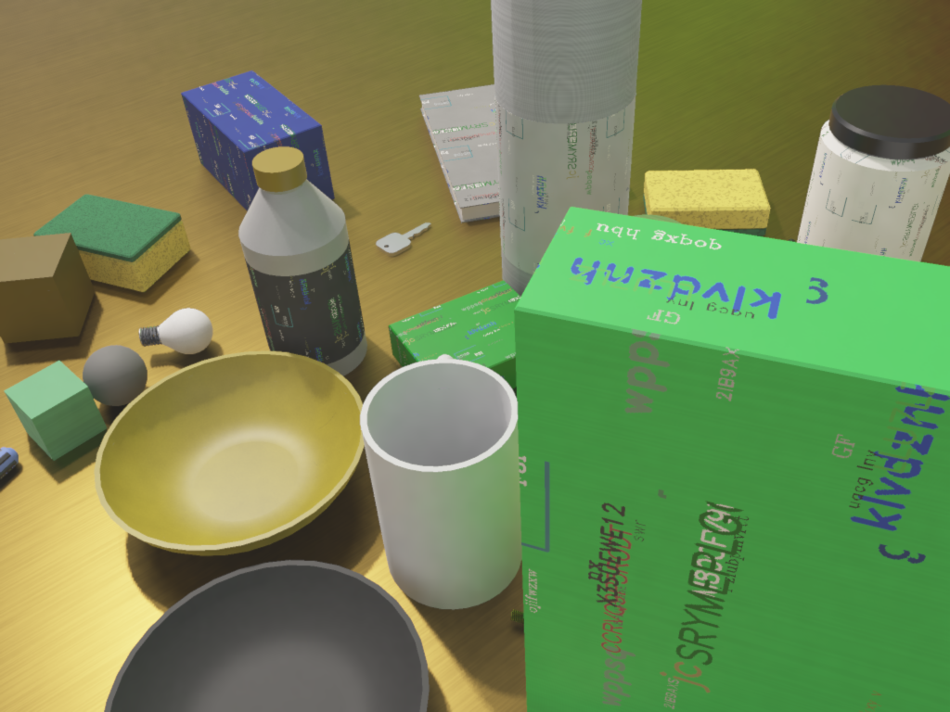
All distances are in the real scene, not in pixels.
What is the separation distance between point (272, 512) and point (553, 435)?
0.975 ft

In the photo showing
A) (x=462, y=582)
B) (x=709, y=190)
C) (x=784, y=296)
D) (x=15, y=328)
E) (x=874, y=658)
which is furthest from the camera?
(x=709, y=190)

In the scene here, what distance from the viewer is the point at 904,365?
0.739ft

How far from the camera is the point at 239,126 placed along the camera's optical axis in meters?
0.75

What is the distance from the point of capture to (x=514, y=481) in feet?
1.47

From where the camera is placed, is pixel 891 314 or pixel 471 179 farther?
pixel 471 179

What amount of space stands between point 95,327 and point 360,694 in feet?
1.21

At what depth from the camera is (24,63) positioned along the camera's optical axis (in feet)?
3.41

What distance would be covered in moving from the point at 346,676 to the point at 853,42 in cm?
84.6

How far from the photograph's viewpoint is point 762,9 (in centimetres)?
104.3

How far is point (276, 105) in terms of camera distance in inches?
30.42

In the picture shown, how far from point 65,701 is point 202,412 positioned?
0.614 ft

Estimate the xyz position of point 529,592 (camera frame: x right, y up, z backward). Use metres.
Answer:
(0.020, -0.087, -0.339)

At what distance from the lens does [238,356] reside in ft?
1.91

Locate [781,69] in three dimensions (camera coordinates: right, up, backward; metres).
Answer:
(0.309, 0.288, -0.928)

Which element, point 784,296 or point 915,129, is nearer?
point 784,296

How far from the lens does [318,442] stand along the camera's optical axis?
56.5 centimetres
